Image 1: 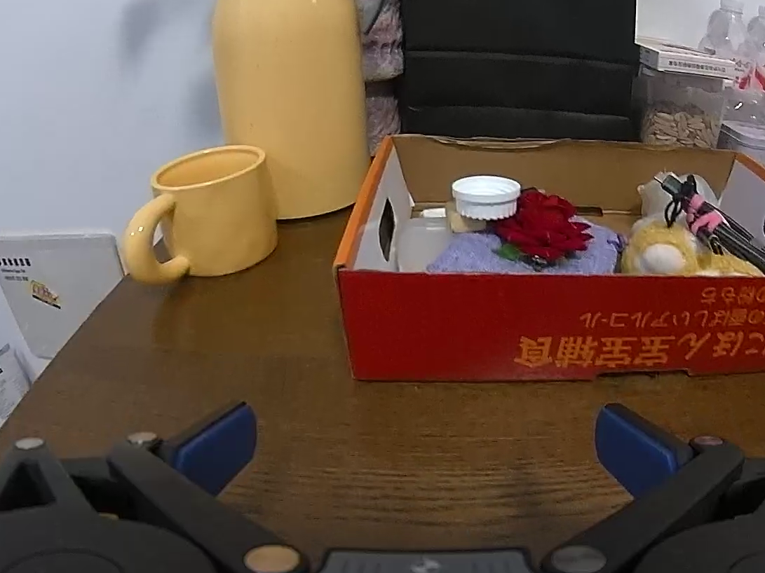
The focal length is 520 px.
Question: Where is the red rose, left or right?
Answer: right

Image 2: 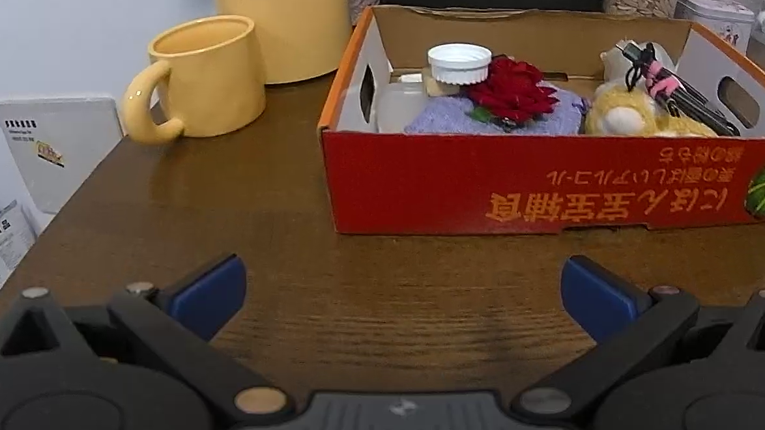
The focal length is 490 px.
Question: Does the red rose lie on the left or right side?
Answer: right

